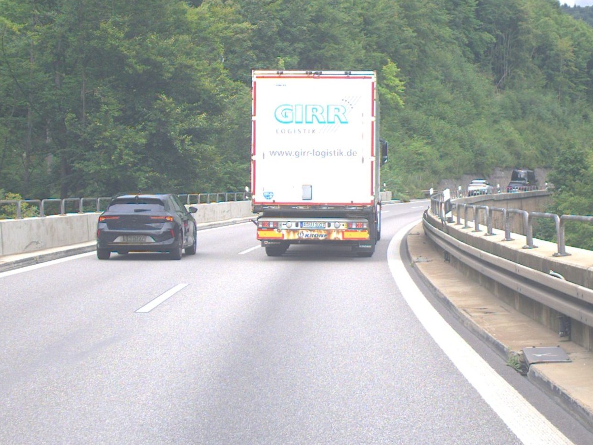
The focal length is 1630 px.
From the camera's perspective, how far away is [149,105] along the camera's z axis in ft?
238

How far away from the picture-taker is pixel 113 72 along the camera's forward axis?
249 feet

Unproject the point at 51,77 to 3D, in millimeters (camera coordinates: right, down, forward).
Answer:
(-11502, -6745, 76428)

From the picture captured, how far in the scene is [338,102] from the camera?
3275 cm

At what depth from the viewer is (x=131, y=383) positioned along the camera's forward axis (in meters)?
12.8

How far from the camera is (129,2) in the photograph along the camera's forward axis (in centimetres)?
7192

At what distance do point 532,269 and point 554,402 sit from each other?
213 inches

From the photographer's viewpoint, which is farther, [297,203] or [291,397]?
[297,203]

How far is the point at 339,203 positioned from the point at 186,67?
39.3m

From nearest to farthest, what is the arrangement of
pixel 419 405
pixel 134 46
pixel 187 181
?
pixel 419 405
pixel 134 46
pixel 187 181

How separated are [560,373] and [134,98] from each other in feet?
200

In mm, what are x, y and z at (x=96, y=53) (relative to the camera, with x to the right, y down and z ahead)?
(-8680, -7293, 70675)

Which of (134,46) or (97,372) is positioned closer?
(97,372)

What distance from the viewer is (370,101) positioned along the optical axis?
3271 cm

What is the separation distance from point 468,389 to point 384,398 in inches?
32.0

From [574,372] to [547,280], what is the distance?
314cm

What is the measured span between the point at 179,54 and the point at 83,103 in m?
6.41

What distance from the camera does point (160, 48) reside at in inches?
2803

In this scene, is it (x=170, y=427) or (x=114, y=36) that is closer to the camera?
(x=170, y=427)

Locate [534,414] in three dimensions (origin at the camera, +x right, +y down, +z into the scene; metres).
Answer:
(1.62, 1.30, 11.21)

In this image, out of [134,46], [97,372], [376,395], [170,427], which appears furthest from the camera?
[134,46]

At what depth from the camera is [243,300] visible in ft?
73.4

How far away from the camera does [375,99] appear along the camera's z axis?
3272 centimetres
